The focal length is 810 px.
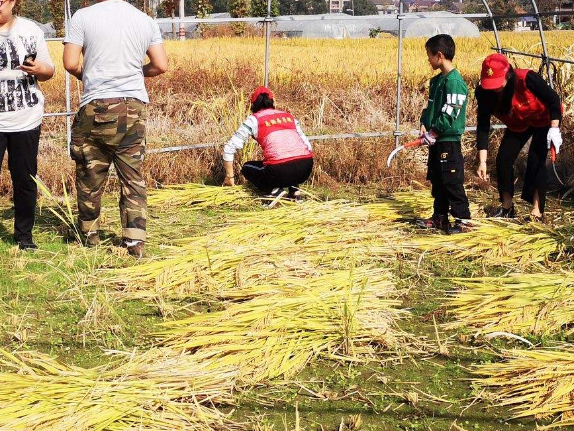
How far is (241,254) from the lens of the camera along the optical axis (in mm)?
5801

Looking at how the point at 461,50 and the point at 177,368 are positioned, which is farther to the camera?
the point at 461,50

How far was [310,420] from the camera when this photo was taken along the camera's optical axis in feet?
12.4

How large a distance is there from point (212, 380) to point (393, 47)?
55.8 feet

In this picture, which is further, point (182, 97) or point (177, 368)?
point (182, 97)

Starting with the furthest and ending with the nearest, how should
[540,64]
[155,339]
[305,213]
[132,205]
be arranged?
1. [540,64]
2. [305,213]
3. [132,205]
4. [155,339]

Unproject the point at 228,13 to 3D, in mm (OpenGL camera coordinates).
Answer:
(-1596, 5534, -22014)

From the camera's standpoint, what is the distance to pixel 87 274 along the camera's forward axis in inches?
212

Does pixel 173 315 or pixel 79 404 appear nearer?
pixel 79 404

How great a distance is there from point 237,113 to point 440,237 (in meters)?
3.91

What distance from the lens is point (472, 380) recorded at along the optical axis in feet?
14.1

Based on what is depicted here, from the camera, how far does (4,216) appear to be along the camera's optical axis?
7.07 meters

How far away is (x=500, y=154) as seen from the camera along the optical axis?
24.4ft

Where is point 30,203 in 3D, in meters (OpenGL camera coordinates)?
(-1.88, 0.08, -5.76)

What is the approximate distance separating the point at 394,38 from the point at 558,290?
1968 cm

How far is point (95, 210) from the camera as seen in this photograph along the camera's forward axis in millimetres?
5965

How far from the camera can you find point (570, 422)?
3.89m

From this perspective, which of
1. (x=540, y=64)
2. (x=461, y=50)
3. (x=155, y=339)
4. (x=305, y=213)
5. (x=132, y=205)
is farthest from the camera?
(x=461, y=50)

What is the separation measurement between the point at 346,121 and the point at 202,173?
2920 mm

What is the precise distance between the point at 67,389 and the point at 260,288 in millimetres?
1771

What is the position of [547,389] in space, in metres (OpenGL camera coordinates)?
(1.19, -0.80, -4.12)

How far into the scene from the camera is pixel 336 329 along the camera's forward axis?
462cm

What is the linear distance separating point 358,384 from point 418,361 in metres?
0.47
